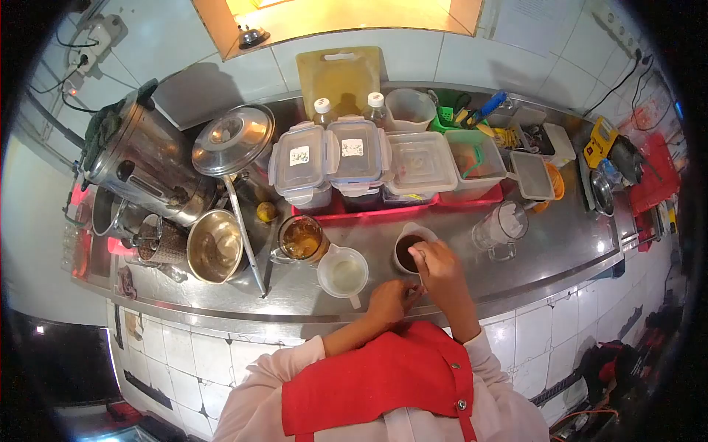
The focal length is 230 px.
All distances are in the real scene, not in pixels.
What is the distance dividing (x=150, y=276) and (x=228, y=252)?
0.387 meters

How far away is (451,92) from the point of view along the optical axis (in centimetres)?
48.3

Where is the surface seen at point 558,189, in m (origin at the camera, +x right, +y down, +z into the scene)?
(0.654, -0.102, 0.476)

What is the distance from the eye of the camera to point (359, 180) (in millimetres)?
399

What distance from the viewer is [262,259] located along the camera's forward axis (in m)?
0.565

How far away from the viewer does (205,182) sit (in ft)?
1.618

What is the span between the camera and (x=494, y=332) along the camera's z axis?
119.7cm

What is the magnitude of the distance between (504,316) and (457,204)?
1243 mm

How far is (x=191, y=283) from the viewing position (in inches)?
21.70

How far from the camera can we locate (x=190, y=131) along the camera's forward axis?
0.518 m

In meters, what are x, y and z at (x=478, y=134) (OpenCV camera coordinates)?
(0.330, -0.224, 0.482)

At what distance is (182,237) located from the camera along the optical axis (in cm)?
55.1

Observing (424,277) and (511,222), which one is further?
(511,222)

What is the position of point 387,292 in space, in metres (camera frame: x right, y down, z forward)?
(0.069, 0.127, 0.392)

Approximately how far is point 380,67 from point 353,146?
237mm

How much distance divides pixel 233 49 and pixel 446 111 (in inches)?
22.55

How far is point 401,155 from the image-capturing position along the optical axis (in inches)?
17.75

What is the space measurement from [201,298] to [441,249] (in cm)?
63.4

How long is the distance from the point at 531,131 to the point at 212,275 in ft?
3.564
